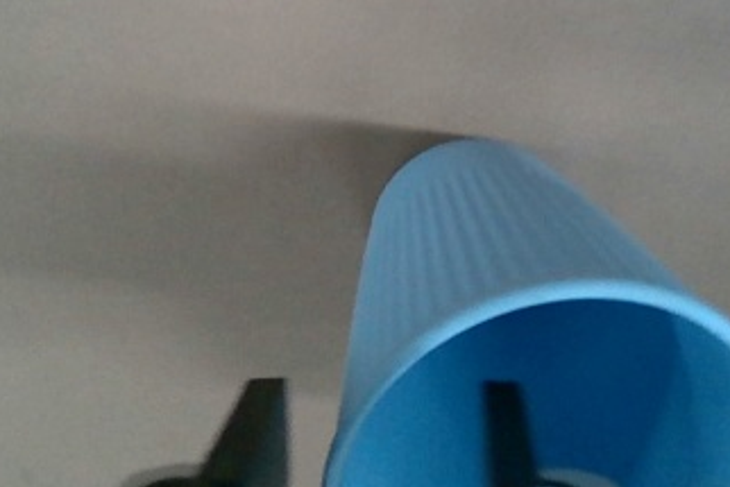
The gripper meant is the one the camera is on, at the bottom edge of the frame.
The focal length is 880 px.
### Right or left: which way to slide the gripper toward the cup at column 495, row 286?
Right

